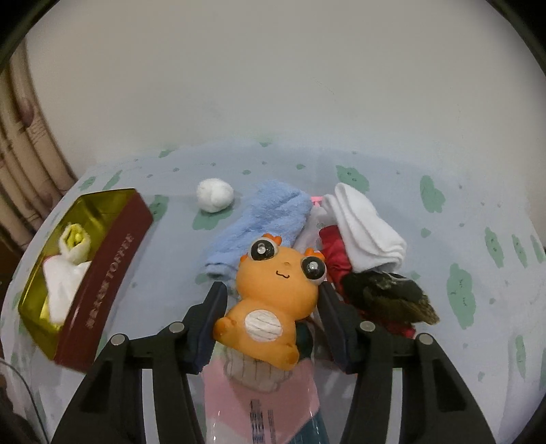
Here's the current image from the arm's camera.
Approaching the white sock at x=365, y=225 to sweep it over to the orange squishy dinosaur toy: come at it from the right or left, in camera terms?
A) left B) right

B

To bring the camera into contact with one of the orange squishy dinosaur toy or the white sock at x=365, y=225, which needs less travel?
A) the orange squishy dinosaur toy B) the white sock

A

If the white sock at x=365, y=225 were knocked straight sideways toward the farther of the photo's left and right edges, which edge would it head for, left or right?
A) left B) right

A

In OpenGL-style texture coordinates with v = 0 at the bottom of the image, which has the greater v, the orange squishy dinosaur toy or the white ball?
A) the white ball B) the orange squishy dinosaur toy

A

